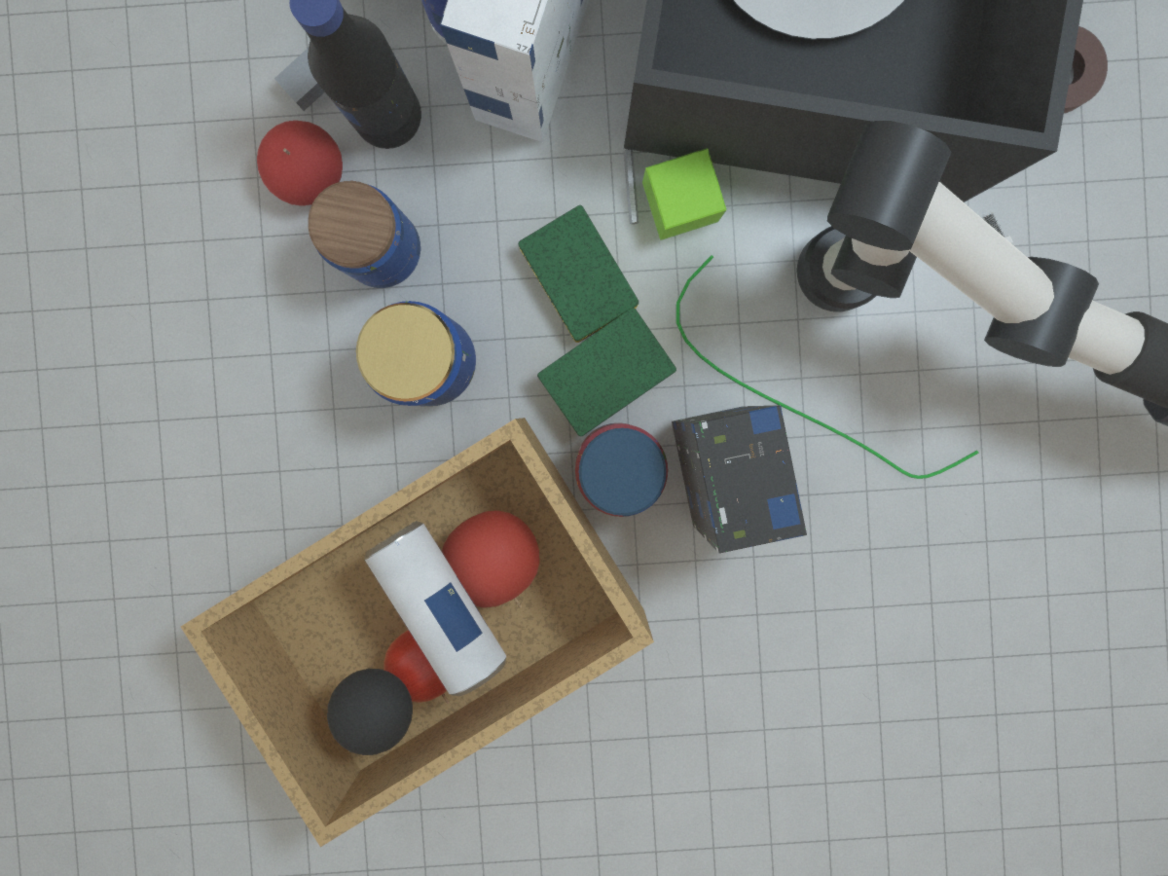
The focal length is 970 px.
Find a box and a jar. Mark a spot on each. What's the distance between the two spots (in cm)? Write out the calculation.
Box: at (740, 477), depth ≈ 68.6 cm
Jar: at (621, 469), depth ≈ 74.7 cm
Gap across the image ≈ 8.2 cm
Depth gap = 74.7 − 68.6 = 6.1 cm
Distance = √(gap across the image² + depth gap²) = √(8.2² + 6.1²) = 10.2 cm
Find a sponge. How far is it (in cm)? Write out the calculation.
Position in the image: (578, 273)
Edges: (548, 223), (608, 323)
Span in the image = √((608 − 548)² + (323 − 223)²) = 117 px
Actual span ≈ 9.9 cm
Depth = focal length × actual span ÷ span in the image = 970 × 9.9 ÷ 117 = 82.1 cm
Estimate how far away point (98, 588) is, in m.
0.856
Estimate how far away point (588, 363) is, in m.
0.810
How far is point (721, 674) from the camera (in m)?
0.858
